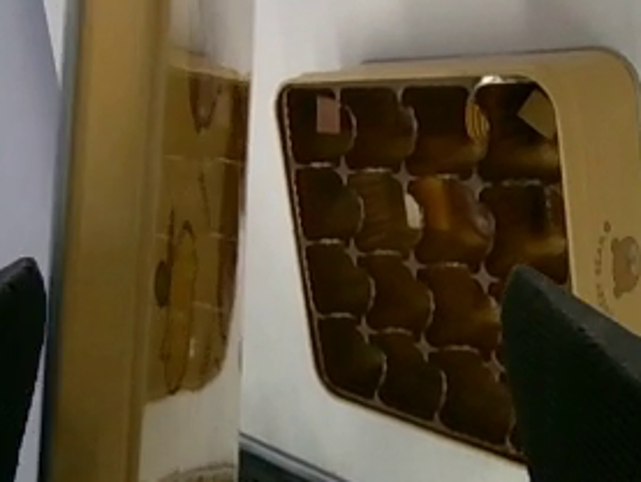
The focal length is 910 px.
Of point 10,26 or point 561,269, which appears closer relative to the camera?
point 561,269

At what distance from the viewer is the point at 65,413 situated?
12.5 cm

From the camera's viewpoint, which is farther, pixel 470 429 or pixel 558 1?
pixel 470 429

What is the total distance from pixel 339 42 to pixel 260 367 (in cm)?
26.7

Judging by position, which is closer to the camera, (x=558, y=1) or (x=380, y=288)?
(x=558, y=1)

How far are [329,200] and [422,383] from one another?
0.105m

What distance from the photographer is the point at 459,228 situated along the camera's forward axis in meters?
0.413

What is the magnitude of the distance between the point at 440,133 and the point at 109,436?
304 millimetres

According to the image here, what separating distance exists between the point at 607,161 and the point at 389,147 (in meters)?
0.111

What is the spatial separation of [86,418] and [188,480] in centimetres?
4.7

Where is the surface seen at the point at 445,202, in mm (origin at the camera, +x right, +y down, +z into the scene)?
(56, -18, 415)

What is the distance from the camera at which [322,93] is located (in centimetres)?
45.9

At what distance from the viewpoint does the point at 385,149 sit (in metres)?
0.439

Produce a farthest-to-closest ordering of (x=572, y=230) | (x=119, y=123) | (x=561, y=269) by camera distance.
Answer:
(x=561, y=269)
(x=572, y=230)
(x=119, y=123)

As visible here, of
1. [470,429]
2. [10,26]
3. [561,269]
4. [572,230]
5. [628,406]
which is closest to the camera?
[628,406]

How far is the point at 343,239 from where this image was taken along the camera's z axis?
18.85 inches

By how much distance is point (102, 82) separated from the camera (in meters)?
0.121

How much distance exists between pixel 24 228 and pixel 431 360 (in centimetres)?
51.2

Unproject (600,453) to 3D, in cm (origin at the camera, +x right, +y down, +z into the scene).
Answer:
(3.2, 2.4, 10.8)

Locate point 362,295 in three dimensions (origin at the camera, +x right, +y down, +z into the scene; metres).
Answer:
(0.021, 0.028, 0.479)

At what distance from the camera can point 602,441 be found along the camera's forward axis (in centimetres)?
10.7

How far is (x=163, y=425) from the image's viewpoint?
0.466 ft

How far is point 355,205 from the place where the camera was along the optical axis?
1.531 ft
